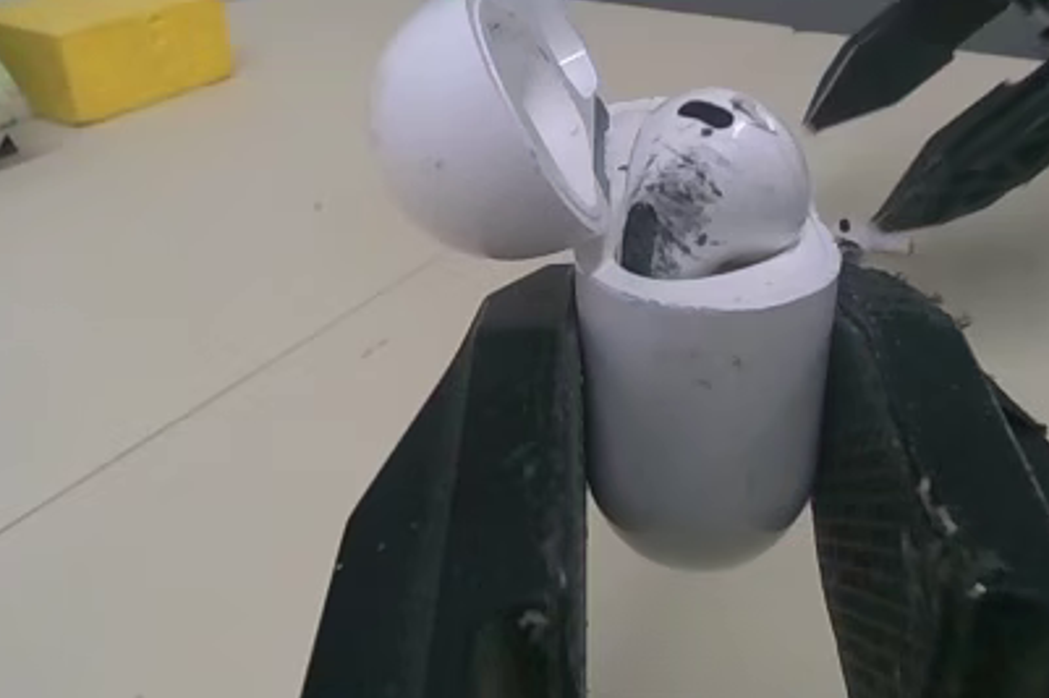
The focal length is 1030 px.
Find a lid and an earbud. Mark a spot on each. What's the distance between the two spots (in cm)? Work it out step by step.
Lid: pixel (487, 113), depth ≈ 7.3 cm
Earbud: pixel (720, 179), depth ≈ 7.4 cm
Difference in the image plane ≈ 1.7 cm
Depth difference = 7.4 − 7.3 = 0.1 cm
Distance = √(difference in the image plane² + depth difference²) = √(1.7² + 0.1²) = 1.7 cm
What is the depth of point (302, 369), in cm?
31.5
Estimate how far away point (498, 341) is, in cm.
7.6
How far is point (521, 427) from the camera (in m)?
0.068
